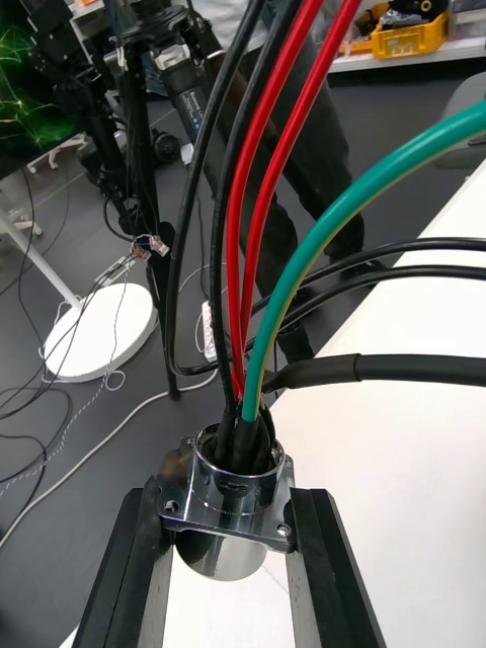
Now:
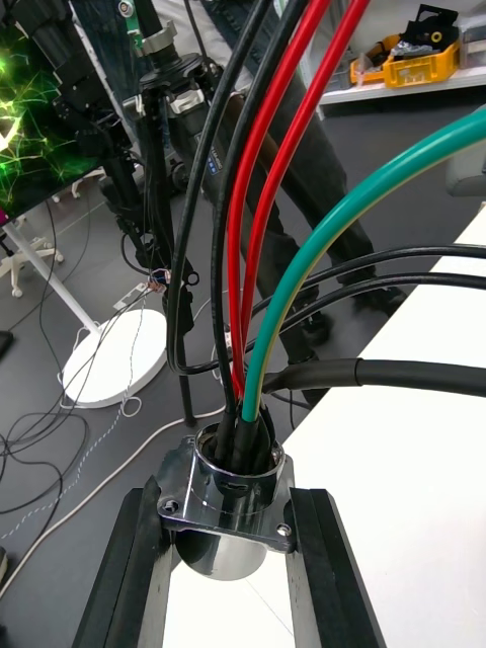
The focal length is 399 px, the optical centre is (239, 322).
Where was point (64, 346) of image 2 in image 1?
[45, 320]
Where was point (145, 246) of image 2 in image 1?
[128, 212]
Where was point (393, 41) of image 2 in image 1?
[382, 9]
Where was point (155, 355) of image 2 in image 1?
[138, 330]
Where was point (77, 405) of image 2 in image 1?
[59, 379]
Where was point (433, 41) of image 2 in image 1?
[423, 10]
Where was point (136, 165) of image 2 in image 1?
[118, 125]
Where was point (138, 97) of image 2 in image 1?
[120, 50]
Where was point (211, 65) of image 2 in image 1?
[197, 19]
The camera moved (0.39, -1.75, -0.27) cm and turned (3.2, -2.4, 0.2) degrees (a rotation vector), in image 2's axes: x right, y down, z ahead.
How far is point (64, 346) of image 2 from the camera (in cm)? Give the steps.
In image 1: (45, 320)
Lens distortion: small
Without the rotation = (45, 320) rotated by (-3.2, 2.4, -0.2) degrees = (65, 343)
Parallax in y = 343 - 346 = -3 px, too small to triangulate
Estimated depth ≈ 213.3 cm
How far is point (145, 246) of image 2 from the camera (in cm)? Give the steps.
In image 1: (128, 212)
Lens distortion: small
Without the rotation = (128, 212) rotated by (-3.2, 2.4, -0.2) degrees = (147, 237)
Parallax in y = 237 - 246 = -9 px, too small to triangulate
Estimated depth ≈ 64.3 cm
